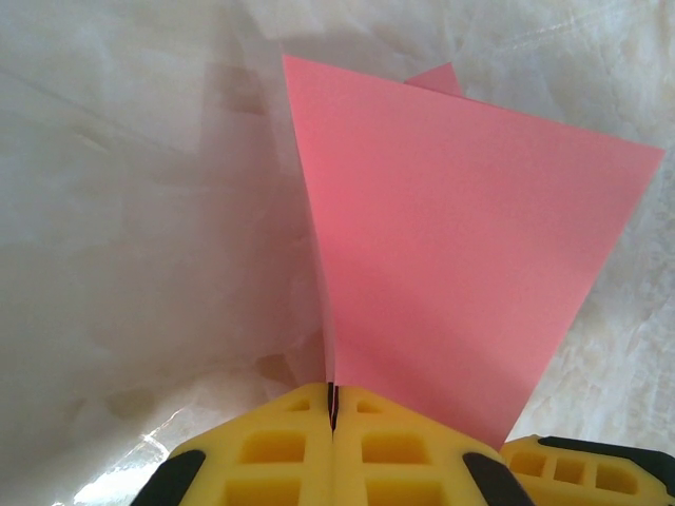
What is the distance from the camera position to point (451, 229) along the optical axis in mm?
129

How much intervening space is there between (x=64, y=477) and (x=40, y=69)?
0.273ft

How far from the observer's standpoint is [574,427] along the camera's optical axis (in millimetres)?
243

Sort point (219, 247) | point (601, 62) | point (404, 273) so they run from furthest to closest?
point (601, 62) > point (404, 273) > point (219, 247)

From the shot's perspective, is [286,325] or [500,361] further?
[500,361]

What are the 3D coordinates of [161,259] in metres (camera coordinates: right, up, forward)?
(-0.039, -0.001, 0.095)

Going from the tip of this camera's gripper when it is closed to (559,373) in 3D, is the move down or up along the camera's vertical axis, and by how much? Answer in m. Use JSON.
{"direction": "down", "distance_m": 0.029}

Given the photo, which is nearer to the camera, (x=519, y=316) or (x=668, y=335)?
(x=519, y=316)

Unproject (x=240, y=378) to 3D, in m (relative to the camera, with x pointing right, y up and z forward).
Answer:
(-0.024, -0.032, 0.110)

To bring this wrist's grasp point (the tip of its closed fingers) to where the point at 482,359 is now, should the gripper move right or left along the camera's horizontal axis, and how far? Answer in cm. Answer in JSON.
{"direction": "right", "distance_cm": 5.1}

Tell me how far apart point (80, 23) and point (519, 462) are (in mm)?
169

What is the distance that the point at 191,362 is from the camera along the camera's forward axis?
10.1 centimetres

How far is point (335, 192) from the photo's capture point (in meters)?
0.117

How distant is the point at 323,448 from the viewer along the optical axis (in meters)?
0.065

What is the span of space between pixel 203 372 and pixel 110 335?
24 mm

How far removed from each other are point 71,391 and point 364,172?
0.292 feet

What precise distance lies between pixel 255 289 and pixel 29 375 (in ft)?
0.169

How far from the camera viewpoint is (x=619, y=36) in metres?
0.232

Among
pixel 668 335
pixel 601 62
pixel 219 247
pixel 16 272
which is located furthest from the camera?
pixel 668 335

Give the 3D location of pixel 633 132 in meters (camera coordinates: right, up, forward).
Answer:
(0.189, 0.078, 0.256)

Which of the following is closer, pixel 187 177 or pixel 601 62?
pixel 187 177

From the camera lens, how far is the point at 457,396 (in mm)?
138

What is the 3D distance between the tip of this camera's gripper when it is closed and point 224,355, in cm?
3.2

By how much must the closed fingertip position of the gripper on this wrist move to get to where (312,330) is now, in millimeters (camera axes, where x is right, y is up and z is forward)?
(-6, 13, 28)

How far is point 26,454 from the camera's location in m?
0.083

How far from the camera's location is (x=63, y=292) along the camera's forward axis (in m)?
0.084

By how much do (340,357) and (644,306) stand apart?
285mm
